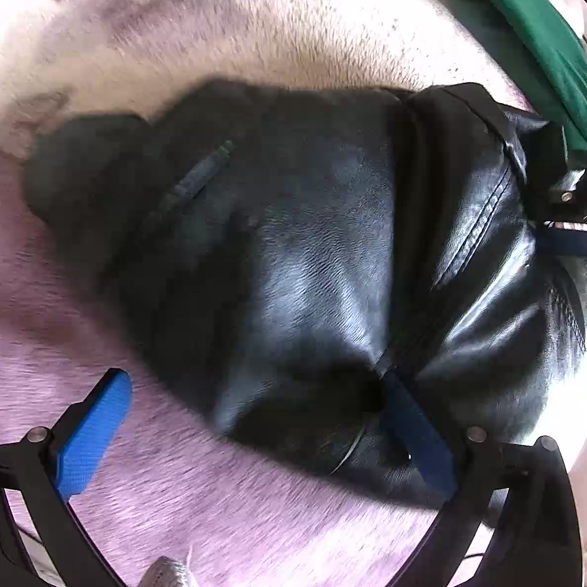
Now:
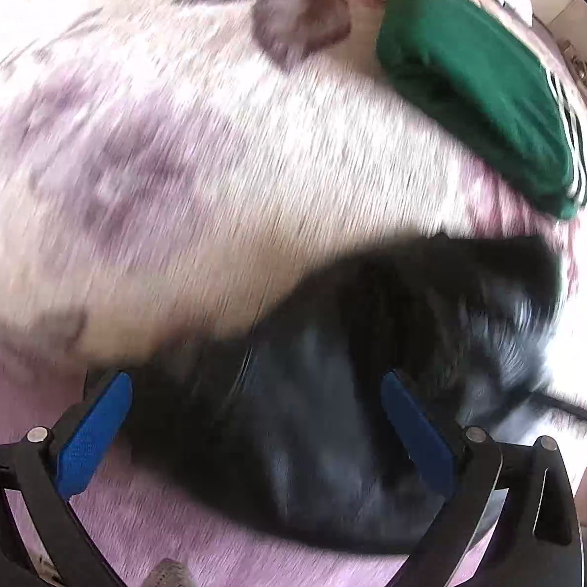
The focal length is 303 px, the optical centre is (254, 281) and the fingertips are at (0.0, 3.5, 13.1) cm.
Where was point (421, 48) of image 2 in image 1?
out of view
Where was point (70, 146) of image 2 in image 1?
out of view
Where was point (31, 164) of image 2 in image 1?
out of view
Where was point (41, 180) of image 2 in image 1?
out of view
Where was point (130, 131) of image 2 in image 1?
out of view
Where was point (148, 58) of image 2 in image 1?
out of view
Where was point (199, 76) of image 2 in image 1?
out of view
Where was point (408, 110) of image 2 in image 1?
[458, 25]
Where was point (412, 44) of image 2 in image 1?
out of view
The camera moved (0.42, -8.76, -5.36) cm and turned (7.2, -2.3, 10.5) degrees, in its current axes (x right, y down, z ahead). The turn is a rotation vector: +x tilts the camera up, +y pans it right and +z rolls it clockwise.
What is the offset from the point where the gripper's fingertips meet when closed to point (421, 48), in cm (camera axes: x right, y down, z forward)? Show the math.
Match in image 1: out of view, so can't triangulate
Estimated depth ≈ 15.7 cm
Right of the camera ≈ 13.1 cm
Down from the camera ≈ -18.4 cm
Offset = (right, down, depth) − fingertips = (13.1, -18.4, 15.7) − (0.0, 3.5, 13.1) = (13.1, -21.9, 2.6) cm
Between the fingers? no
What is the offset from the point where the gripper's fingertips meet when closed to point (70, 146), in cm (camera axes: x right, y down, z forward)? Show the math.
Match in image 1: out of view, so can't triangulate
Estimated depth ≈ 19.6 cm
Right of the camera ≈ -15.0 cm
Down from the camera ≈ -11.0 cm
Offset = (right, down, depth) − fingertips = (-15.0, -11.0, 19.6) − (0.0, 3.5, 13.1) = (-15.0, -14.5, 6.5) cm
Between the fingers? no
